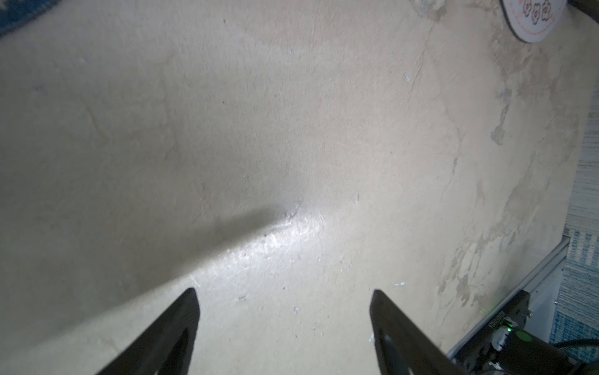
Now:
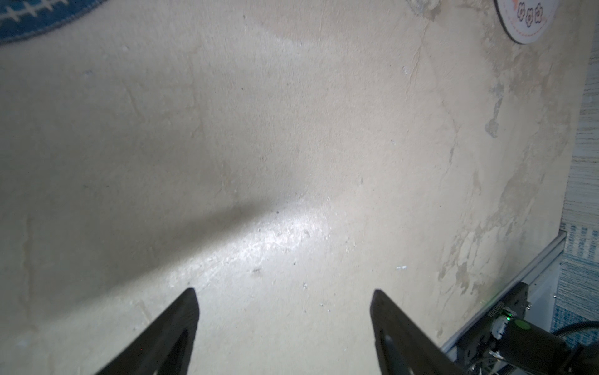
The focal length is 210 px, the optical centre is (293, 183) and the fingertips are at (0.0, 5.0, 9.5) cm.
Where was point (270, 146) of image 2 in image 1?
[256, 165]
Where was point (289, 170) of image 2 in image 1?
[277, 189]
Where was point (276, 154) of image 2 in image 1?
[263, 173]
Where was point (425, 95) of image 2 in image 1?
[428, 103]
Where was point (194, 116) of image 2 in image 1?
[167, 134]
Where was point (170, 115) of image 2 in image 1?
[139, 135]
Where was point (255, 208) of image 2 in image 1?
[239, 232]
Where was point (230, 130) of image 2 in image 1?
[209, 148]
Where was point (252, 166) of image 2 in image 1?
[235, 187]
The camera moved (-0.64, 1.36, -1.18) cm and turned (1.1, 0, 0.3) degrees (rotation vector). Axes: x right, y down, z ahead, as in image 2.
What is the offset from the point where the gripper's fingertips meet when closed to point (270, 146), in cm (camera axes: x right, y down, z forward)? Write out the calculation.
Match in image 1: (256, 165)
Lens distortion: small
Without the rotation = (256, 165) rotated by (-1.1, 0, -0.3) degrees = (256, 169)
Shift in y = 169 − 146 = 23 px
Pixels from centre = 169 − 183 = -14 px
Depth = (focal length × move down − pixels from centre × move ahead) ÷ shift = (210 × 1.36 − (-14) × (-1.18)) ÷ 23 = (285.6 − 16.52) ÷ 23 = 269.08 ÷ 23 = 11.7 cm
Right of the camera ≈ -1.3 cm
Down from the camera ≈ -1.9 cm
Offset = (right, down, depth) − fingertips = (-1.3, -1.9, 11.7) − (0.0, 5.0, 9.5) = (-1.3, -6.9, 2.2) cm
Is that point where the fingertips would close? no
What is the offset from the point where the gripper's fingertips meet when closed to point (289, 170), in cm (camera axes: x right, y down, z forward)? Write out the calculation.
Match in image 1: (277, 189)
Lens distortion: small
Without the rotation = (277, 189) rotated by (-1.1, 0, -0.3) degrees = (277, 193)
Shift in y = 193 − 170 = 23 px
Pixels from centre = 193 − 183 = 10 px
Depth = (focal length × move down − pixels from centre × move ahead) ÷ shift = (210 × 1.36 − 10 × (-1.18)) ÷ 23 = (285.6 − (-11.8)) ÷ 23 = 297.4 ÷ 23 = 12.9 cm
Right of the camera = (x − centre x) × depth ÷ focal length = (289 − 293) × 12.9 ÷ 210 = -0.2 cm
Down from the camera = (y − centre y) × depth ÷ focal length = (170 − 183) × 12.9 ÷ 210 = -0.8 cm
Offset = (right, down, depth) − fingertips = (-0.2, -0.8, 12.9) − (0.0, 5.0, 9.5) = (-0.2, -5.8, 3.4) cm
Is that point where the fingertips would close? no
